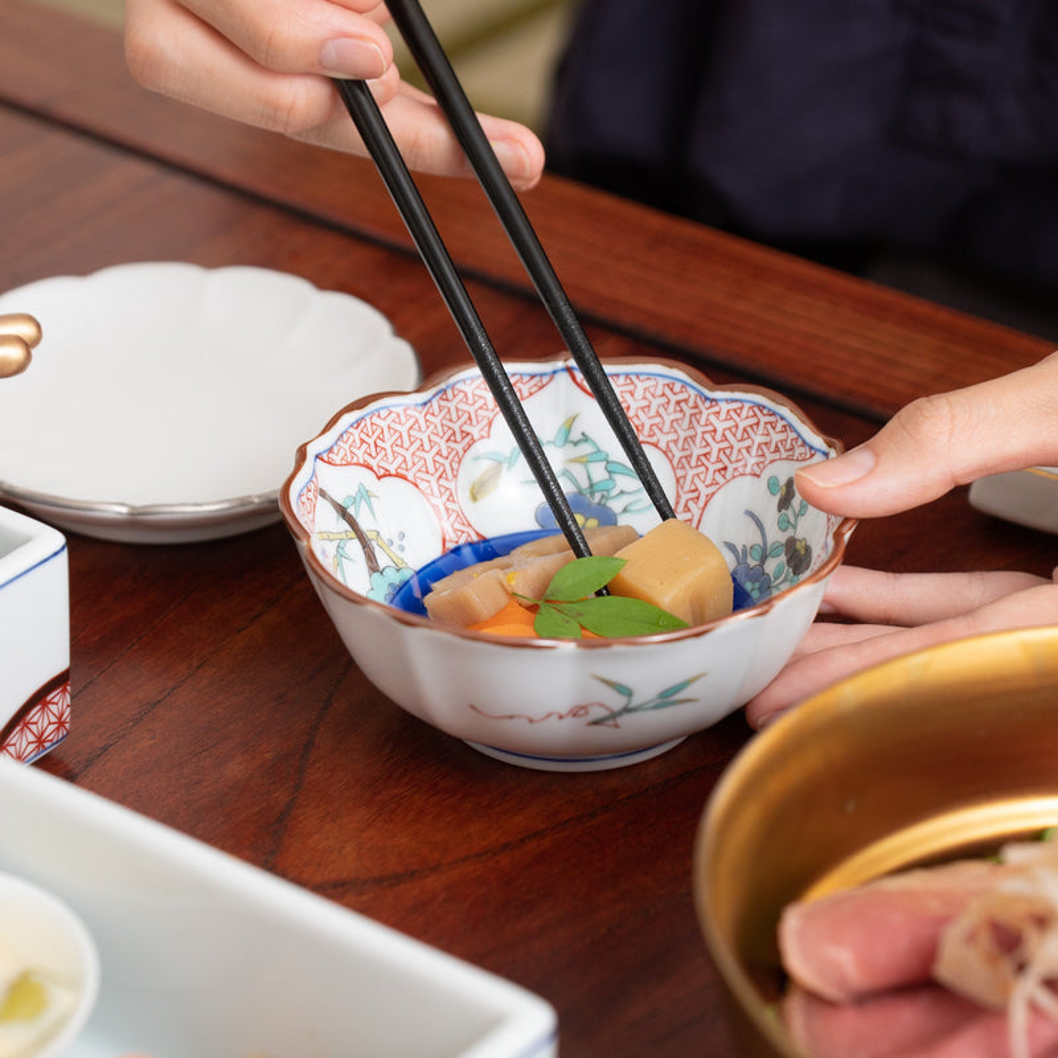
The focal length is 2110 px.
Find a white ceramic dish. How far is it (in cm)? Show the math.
Position in the image: (491, 492)
Opposite edges: (296, 540), (840, 560)
Span in the image = √((840 - 296)² + (560 - 540)²) = 544 px
True span ≈ 12.6 cm
Distance from the camera = focal length × true span / span in the image = 2110 × 12.6 / 544 = 48.9 cm
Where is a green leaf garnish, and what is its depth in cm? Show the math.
Position in the image: (595, 609)
Opposite edges: (529, 599), (685, 622)
Span in the image = √((685 - 529)² + (622 - 599)²) = 158 px
True span ≈ 3.3 cm
Distance from the camera = focal length × true span / span in the image = 2110 × 3.3 / 158 = 44.1 cm
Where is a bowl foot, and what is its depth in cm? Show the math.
Position in the image: (575, 762)
Opposite edges: (470, 746), (681, 741)
Span in the image = √((681 - 470)² + (746 - 741)²) = 211 px
True span ≈ 4.6 cm
Distance from the camera = focal length × true span / span in the image = 2110 × 4.6 / 211 = 46.0 cm
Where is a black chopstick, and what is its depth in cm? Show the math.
Position in the image: (458, 299)
Opposite edges: (347, 81), (585, 553)
Span in the image = √((585 - 347)² + (553 - 81)²) = 529 px
True span ≈ 12.1 cm
Distance from the camera = focal length × true span / span in the image = 2110 × 12.1 / 529 = 48.3 cm
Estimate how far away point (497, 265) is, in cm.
63.6
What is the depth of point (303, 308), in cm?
60.0
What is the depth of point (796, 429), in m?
0.495
